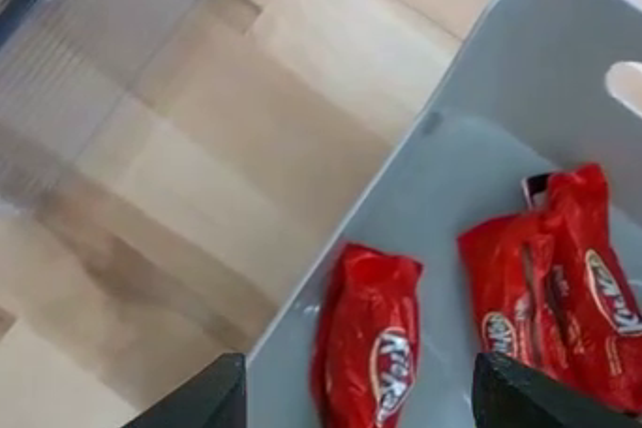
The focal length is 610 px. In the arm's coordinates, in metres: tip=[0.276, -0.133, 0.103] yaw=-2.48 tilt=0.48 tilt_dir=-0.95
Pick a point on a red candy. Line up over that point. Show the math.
Red candy: at (366, 335)
Spot straight below the gripper: (350, 373)
Error right in the image ≈ 0.005 m
Error up in the image ≈ 0.013 m
Image right, in the arm's axes = (cos(yaw), sin(yaw)) = (cos(-2.48), sin(-2.48)) = (-0.789, -0.614)
Image up, in the arm's axes = (-sin(yaw), cos(yaw)) = (0.614, -0.789)
Move = error right · image right + error up · image up = 0.005 · (-0.789, -0.614) + 0.013 · (0.614, -0.789) = (0.004, -0.013) m
New position = tip + move = (0.276, -0.133) + (0.004, -0.013) = (0.280, -0.146) m
Distance to move = √(0.004² + (-0.013)²) = 0.014 m
Lined up to begin with (within 0.02 m)? 0.014 < 0.02, so yes
